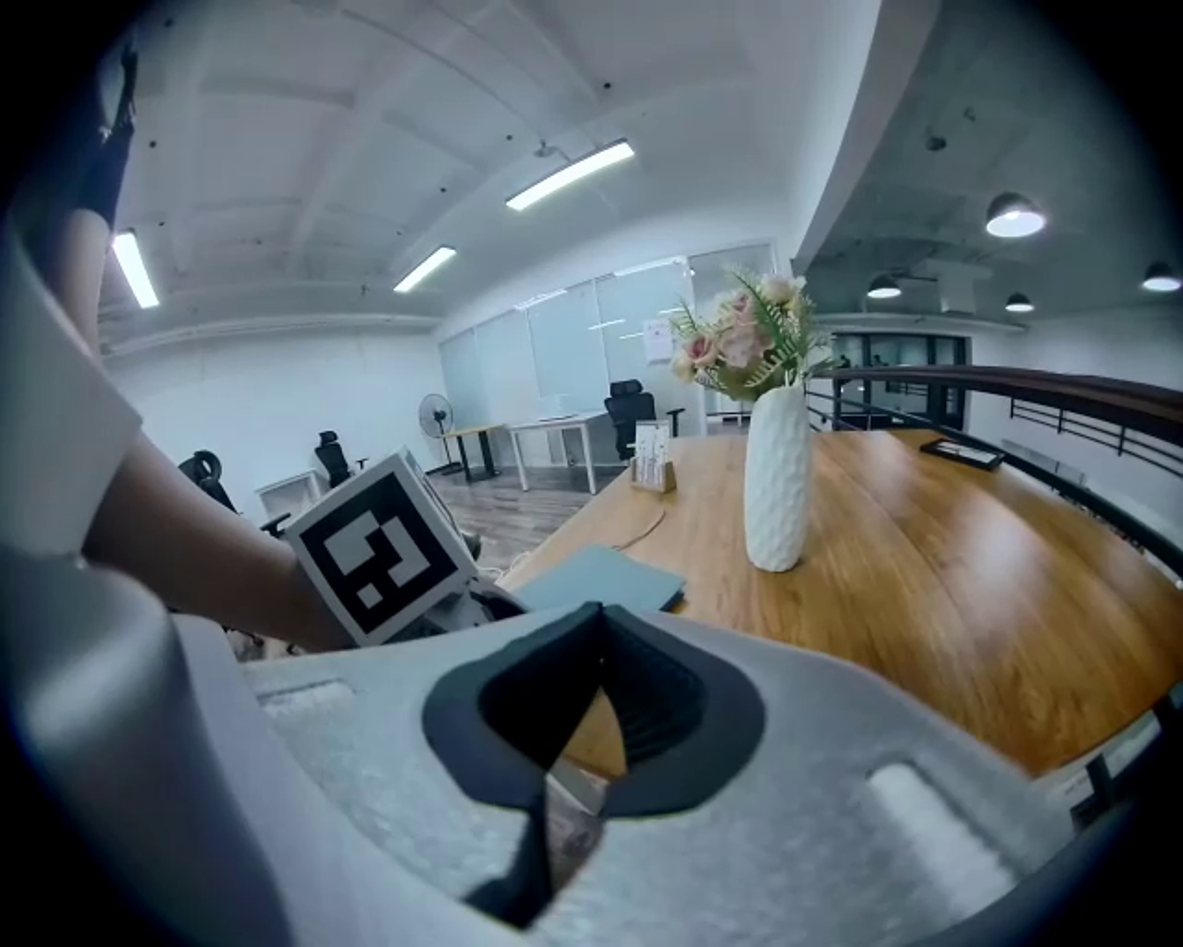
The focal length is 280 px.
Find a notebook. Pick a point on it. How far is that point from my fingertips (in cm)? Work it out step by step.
Where the fingertips would meet: pixel (579, 599), depth ~ 10.7 cm
Notebook: pixel (597, 574), depth ~ 32.9 cm
Forward = object depth - fingertip depth = 32.9 - 10.7 = 22.2 cm
Right of the fingertips ~ 0.9 cm
Down from the fingertips ~ 7.7 cm
Total distance = sqrt(forward**2 + right**2 + down**2) = sqrt(22.2**2 + 0.9**2 + 7.7**2) = 23.5 cm
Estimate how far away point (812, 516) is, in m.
0.368
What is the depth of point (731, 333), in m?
0.239
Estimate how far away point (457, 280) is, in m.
3.773
